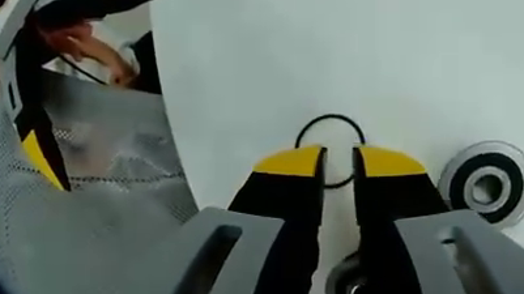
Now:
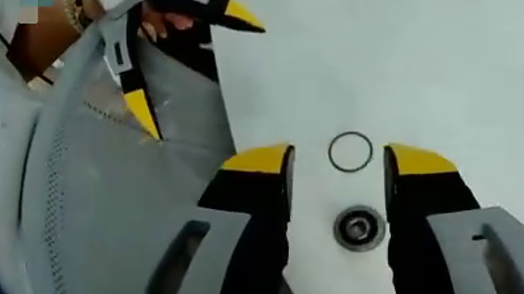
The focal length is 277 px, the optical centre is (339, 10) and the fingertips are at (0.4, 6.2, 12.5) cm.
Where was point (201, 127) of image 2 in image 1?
[151, 154]
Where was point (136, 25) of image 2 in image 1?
[44, 58]
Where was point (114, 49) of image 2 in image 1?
[8, 92]
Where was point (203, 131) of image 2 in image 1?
[154, 158]
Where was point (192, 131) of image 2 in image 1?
[139, 162]
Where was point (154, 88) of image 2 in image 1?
[67, 123]
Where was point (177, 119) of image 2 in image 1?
[115, 155]
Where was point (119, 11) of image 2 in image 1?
[3, 46]
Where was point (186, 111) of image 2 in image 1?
[126, 140]
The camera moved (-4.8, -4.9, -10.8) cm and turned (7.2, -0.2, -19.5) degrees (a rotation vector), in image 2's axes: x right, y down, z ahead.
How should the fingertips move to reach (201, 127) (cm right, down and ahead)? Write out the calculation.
Match in image 1: (151, 154)
Lens distortion: too large to triangulate
Depth: about 28.0 cm
Right of the camera: about -16.4 cm
Down from the camera: about 14.0 cm
From the fingertips = (right, down, depth) - fingertips = (-16.4, 14.0, 28.0) - (0.4, 6.2, 12.5) = (-16.8, 7.8, 15.5) cm
Is that point where the fingertips would close? no
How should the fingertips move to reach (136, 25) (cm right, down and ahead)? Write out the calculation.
Match in image 1: (44, 58)
Lens distortion: too large to triangulate
Depth: about 23.5 cm
Right of the camera: about -21.5 cm
Down from the camera: about 1.6 cm
From the fingertips = (right, down, depth) - fingertips = (-21.5, 1.6, 23.5) - (0.4, 6.2, 12.5) = (-21.9, -4.6, 11.0) cm
Is that point where the fingertips would close? no
